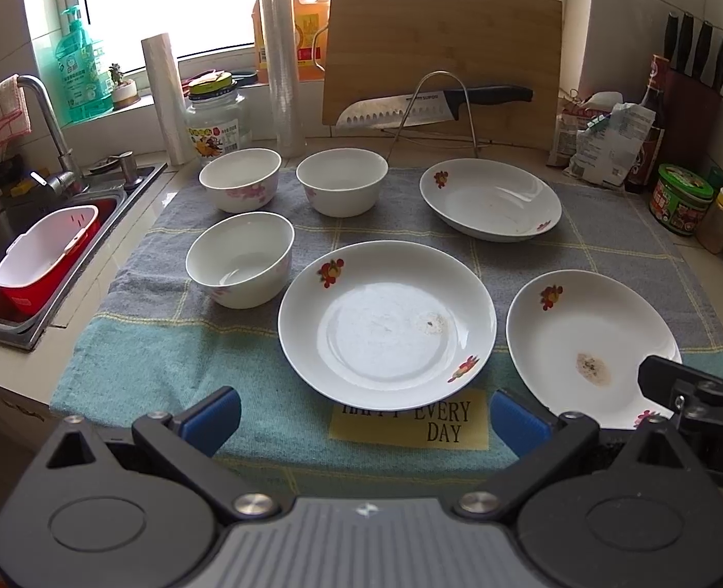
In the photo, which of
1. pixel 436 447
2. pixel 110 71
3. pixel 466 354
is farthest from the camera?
pixel 110 71

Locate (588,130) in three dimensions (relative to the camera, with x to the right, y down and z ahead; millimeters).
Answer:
(352, -255, 483)

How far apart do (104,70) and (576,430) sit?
3.116ft

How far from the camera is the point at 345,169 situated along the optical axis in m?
0.486

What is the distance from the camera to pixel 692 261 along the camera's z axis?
0.398 m

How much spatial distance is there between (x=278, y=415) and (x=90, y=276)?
1.121 ft

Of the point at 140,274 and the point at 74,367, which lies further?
the point at 140,274

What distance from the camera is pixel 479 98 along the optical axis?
0.476 m

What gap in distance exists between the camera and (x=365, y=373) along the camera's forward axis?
0.996ft

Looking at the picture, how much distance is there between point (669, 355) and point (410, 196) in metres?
0.363

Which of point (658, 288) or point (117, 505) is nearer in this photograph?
point (117, 505)

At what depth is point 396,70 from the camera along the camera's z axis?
0.497 meters

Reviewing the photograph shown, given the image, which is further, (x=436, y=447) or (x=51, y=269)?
(x=51, y=269)

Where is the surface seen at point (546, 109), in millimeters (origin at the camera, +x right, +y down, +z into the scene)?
(274, -275, 475)

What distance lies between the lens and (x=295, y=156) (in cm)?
59.5

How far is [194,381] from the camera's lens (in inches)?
11.99

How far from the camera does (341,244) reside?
0.427 meters

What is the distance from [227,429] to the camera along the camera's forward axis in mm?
125

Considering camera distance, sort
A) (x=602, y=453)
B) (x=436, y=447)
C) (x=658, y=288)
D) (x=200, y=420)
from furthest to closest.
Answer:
(x=658, y=288)
(x=436, y=447)
(x=200, y=420)
(x=602, y=453)

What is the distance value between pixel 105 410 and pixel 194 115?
0.459 metres

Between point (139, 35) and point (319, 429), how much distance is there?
35.81 inches

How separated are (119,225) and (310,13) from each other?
449 mm

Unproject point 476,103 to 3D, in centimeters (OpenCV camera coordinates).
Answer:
(16.2, -27.2, 48.2)
